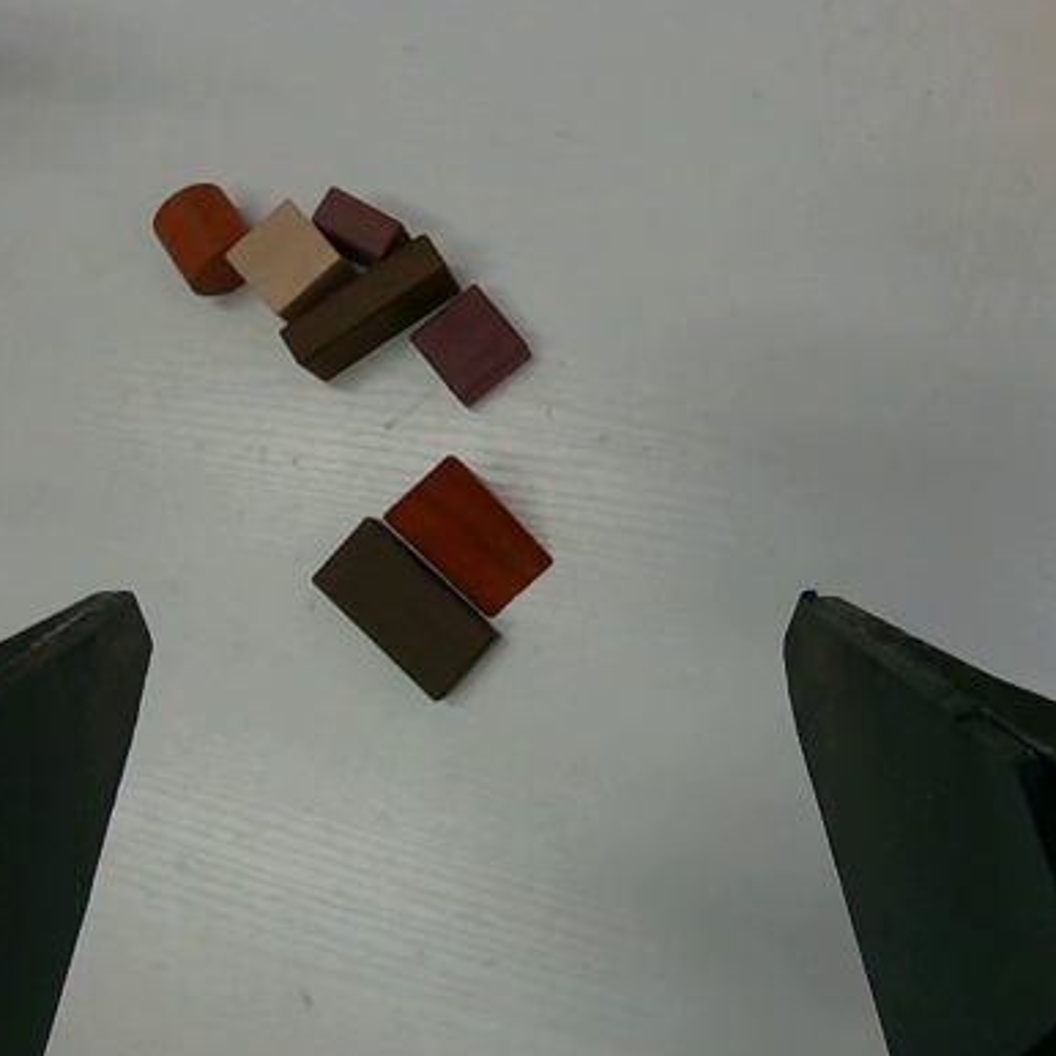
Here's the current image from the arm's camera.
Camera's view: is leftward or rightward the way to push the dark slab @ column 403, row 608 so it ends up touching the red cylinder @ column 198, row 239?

leftward

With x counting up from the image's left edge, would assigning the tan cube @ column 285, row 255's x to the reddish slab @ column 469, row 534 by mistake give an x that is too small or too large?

too small

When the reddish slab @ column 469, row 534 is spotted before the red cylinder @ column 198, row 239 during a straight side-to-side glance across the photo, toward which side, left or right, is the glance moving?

left

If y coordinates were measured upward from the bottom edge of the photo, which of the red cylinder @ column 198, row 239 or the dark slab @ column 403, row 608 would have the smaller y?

the dark slab

